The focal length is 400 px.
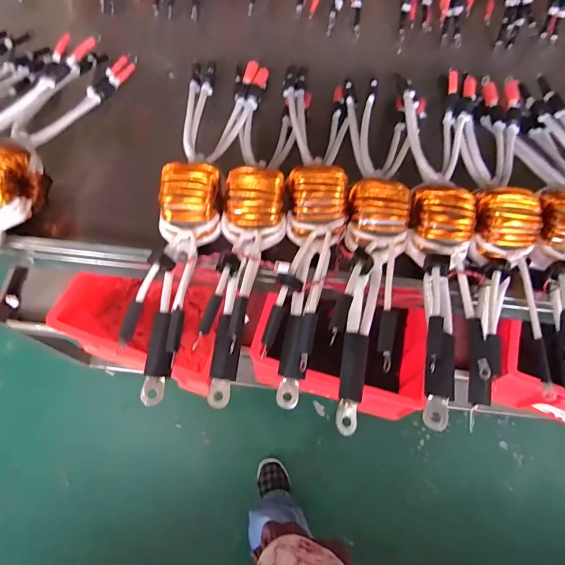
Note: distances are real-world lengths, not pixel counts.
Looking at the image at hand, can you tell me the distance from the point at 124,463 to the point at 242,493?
0.41 metres

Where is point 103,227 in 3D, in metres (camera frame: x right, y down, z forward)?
(-0.267, -0.082, 0.588)

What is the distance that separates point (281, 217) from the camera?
1.410 feet

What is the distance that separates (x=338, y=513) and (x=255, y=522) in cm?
37.6

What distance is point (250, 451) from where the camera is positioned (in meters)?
1.28

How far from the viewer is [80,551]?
47.55 inches

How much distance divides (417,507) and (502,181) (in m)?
1.21

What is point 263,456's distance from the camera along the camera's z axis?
127.2cm

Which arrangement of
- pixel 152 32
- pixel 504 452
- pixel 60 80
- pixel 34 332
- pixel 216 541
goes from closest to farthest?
pixel 60 80, pixel 152 32, pixel 34 332, pixel 216 541, pixel 504 452

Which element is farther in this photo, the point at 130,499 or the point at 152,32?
the point at 130,499

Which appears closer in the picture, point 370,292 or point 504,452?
point 370,292

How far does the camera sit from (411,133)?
1.686 ft

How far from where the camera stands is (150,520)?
1.25 metres

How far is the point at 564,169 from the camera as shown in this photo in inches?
19.12

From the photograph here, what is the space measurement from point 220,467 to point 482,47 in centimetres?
127.8

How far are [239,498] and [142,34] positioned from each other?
1228mm

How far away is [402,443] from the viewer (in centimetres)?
134.8

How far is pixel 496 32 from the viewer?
64.4 centimetres

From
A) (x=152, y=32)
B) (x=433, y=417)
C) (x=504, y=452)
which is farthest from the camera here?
(x=504, y=452)

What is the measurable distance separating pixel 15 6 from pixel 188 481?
1.27 m

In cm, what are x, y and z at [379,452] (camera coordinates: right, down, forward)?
(33.8, 58.9, 137.6)

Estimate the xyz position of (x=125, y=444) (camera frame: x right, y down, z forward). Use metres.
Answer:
(-0.525, 0.541, 1.321)

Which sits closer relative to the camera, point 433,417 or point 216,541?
point 433,417
